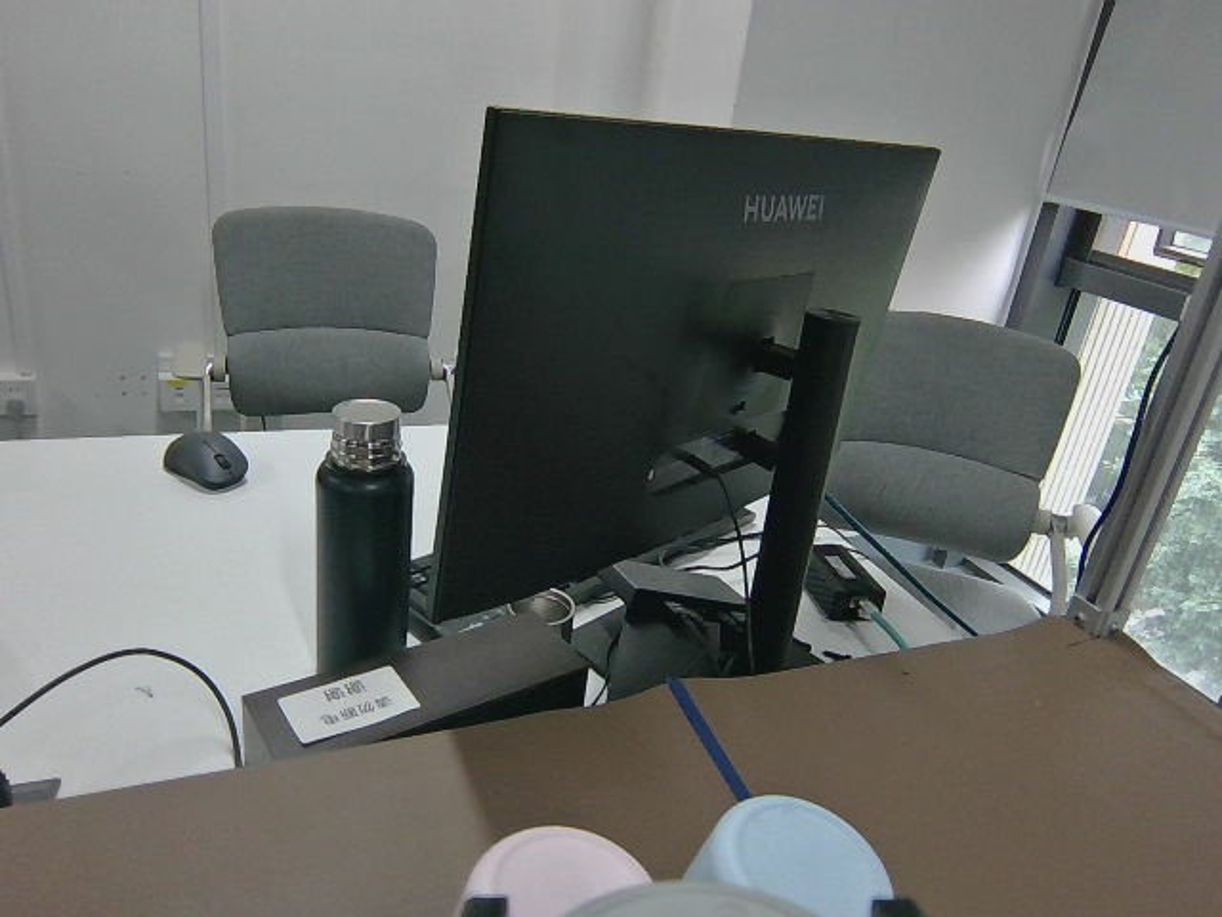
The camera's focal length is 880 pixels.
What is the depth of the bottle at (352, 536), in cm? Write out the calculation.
Physical size ≈ 6.5 cm
Endpoints: (318, 537), (410, 536)
Size in the image = √((410 - 318)² + (537 - 536)²) = 92 px
Distance from the camera = focal length × physical size / size in the image = 880 × 6.5 / 92 = 62.2 cm
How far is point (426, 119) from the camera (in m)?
2.194
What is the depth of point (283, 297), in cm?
181.6
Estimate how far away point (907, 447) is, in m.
1.678
